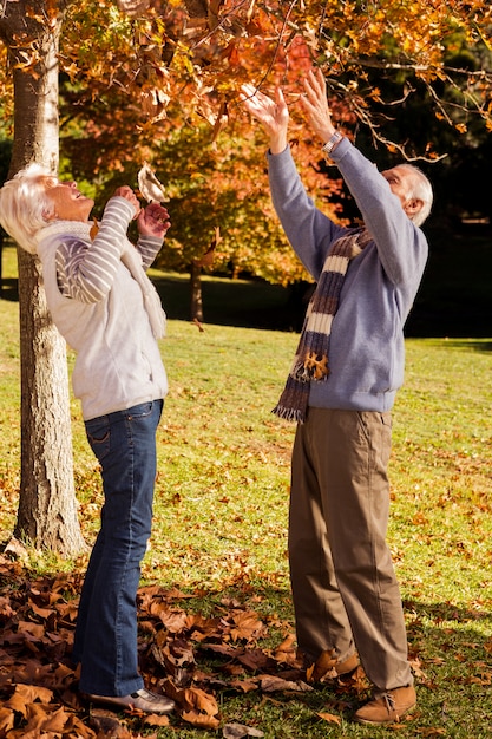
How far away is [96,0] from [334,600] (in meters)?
4.51

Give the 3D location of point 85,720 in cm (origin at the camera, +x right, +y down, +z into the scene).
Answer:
(-58, 128, 368)

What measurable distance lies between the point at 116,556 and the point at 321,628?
3.72 ft

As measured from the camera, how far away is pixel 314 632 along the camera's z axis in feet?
13.9

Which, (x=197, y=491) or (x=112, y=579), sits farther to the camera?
(x=197, y=491)

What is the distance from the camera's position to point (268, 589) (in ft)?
19.0

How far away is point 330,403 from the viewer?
3.86 m

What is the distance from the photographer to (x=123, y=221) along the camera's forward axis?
137 inches

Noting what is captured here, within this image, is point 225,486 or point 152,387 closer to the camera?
point 152,387

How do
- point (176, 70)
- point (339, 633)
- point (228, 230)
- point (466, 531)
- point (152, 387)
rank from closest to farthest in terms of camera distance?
point (152, 387) < point (339, 633) < point (176, 70) < point (466, 531) < point (228, 230)

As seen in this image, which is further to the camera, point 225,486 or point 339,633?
point 225,486

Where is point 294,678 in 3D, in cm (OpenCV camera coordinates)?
(20, 129, 423)

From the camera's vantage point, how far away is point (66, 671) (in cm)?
391

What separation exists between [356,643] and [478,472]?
20.5ft

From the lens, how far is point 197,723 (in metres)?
3.75

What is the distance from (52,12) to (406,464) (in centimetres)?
602

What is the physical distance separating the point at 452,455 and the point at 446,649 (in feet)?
18.3

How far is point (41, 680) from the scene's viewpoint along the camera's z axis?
3.90 meters

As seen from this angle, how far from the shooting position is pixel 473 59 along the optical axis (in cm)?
2900

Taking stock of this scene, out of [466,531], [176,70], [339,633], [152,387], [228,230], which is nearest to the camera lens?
[152,387]

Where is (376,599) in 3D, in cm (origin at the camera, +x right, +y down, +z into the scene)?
(50, 88, 390)

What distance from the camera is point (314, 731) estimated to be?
3836mm

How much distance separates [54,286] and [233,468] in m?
5.45
